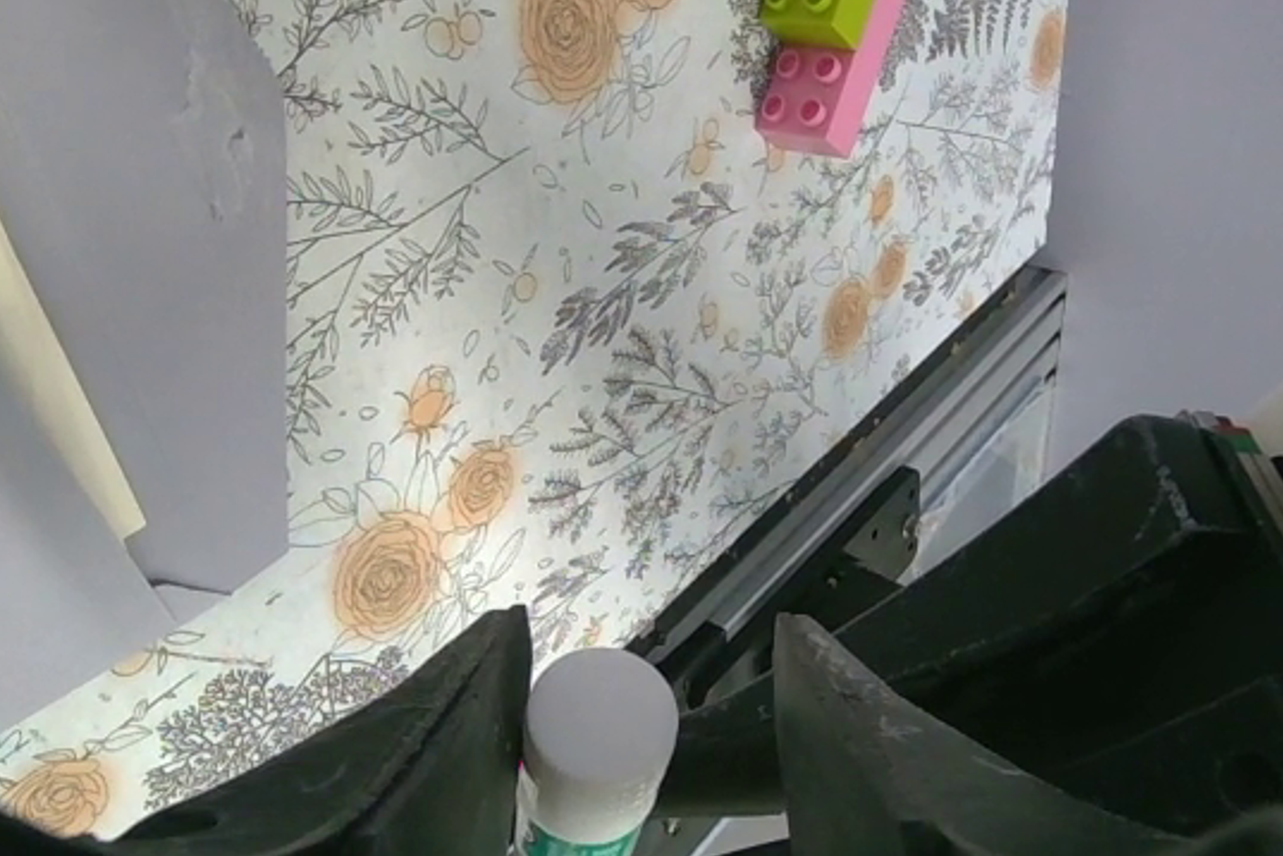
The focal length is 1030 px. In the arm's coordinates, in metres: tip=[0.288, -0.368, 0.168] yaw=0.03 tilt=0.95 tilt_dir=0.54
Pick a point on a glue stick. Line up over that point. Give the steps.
Glue stick: at (603, 708)
Spot straight below the gripper: (142, 397)
Error right in the image ≈ -0.015 m, after correcting for the viewing angle (in raw pixels, the point is right of the landing spot)
Error up in the image ≈ -0.003 m
Image right, in the arm's axes = (cos(yaw), sin(yaw)) = (cos(0.03), sin(0.03)) = (1.000, 0.030)
Image up, in the arm's axes = (-sin(yaw), cos(yaw)) = (-0.030, 1.000)
Move = error right × image right + error up × image up = -0.015 × (1.000, 0.030) + (-0.003) × (-0.030, 1.000) = (-0.015, -0.003) m
Target = tip + move = (0.288, -0.368) + (-0.015, -0.003) = (0.273, -0.371) m
Length of the move = √((-0.015)² + (-0.003)²) = 0.015 m
Lined up already (within 0.02 m)? 0.015 < 0.02, so yes
